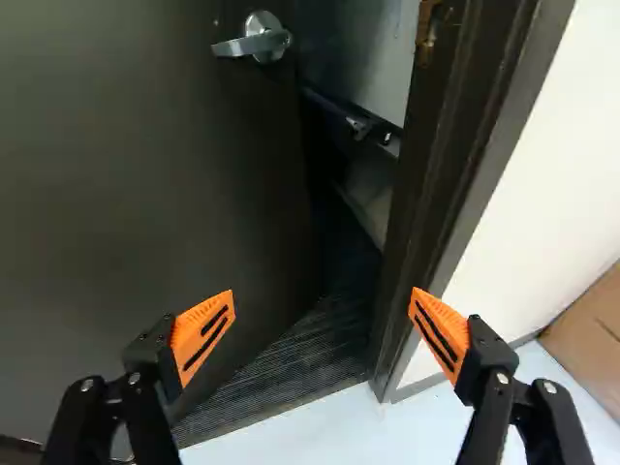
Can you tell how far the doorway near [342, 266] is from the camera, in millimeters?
The camera is 1330 mm from the doorway near [342, 266].
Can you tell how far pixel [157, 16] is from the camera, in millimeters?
The camera is 341 mm from pixel [157, 16].
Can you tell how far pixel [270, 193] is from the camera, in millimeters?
The camera is 642 mm from pixel [270, 193].
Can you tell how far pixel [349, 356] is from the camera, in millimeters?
The camera is 972 mm from pixel [349, 356].
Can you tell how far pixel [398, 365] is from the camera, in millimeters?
The camera is 589 mm from pixel [398, 365].
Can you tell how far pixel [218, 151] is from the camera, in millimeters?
The camera is 497 mm from pixel [218, 151].
